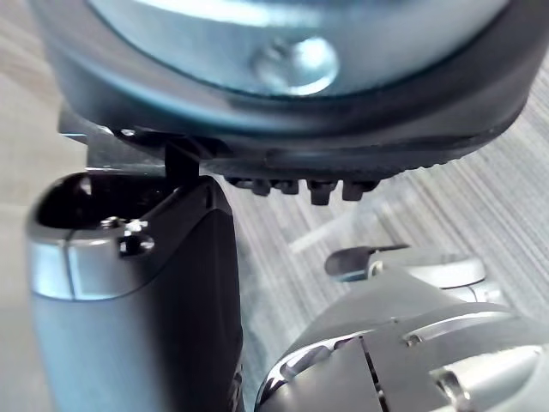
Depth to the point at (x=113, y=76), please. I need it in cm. approximately 4.6 cm
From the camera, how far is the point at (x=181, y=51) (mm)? approximately 45 mm
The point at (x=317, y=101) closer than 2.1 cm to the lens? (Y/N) N
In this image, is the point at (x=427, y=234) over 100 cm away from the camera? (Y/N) N
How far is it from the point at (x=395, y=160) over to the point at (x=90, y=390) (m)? approximately 0.079 m
